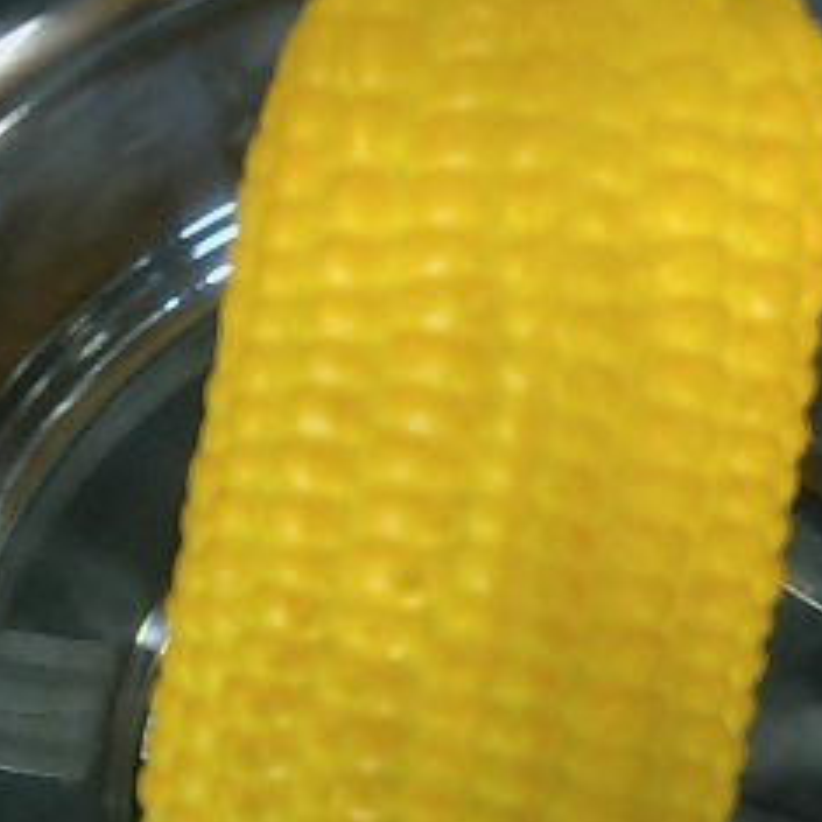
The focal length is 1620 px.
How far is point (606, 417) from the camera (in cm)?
11.7
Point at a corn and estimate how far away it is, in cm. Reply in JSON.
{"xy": [547, 173], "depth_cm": 12.1}
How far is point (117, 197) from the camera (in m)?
0.203
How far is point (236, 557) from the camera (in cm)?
12.4
